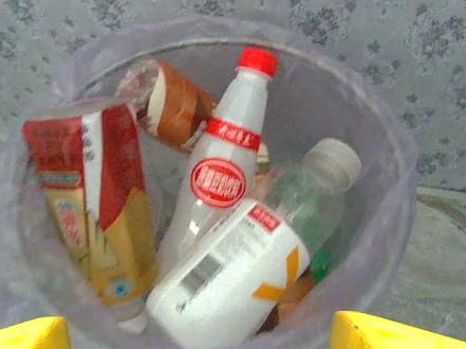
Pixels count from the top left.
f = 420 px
Would the red cap at (254, 57) have to shift left in the image to move horizontally toward the white cap at (332, 153)?
no
A lid slides in horizontally and hides the red cap at (254, 57) only after hiding the white cap at (332, 153). From which side of the image does it enter: right or left?
right
